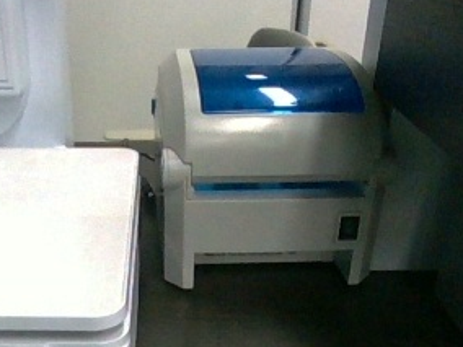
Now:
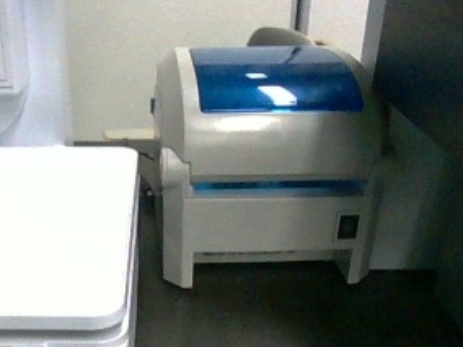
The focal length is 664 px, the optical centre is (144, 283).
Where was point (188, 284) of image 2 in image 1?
[189, 285]
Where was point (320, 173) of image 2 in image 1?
[321, 174]
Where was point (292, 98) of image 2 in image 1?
[293, 99]
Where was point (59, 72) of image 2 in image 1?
[60, 73]
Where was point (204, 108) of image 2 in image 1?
[205, 109]
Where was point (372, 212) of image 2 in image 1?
[373, 213]
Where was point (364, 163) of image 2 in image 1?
[365, 165]
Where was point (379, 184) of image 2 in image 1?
[379, 186]
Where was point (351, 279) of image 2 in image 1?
[351, 280]
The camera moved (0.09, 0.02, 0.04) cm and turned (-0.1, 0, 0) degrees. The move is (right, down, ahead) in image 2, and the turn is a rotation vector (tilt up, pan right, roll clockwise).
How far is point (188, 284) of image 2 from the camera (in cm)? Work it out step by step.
In image 1: (189, 285)
Lens distortion: small
Without the rotation = (189, 285) rotated by (0.1, 0, 0) degrees = (189, 284)
Disparity in x = 189 - 188 = 1 px, too small to triangulate
Depth ≈ 56.4 cm
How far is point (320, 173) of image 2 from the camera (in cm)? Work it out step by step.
In image 1: (321, 174)
Lens distortion: small
Without the rotation = (321, 174) rotated by (0.1, 0, 0) degrees = (321, 173)
Disparity in x = 321 - 320 = 1 px, too small to triangulate
Depth ≈ 50.9 cm
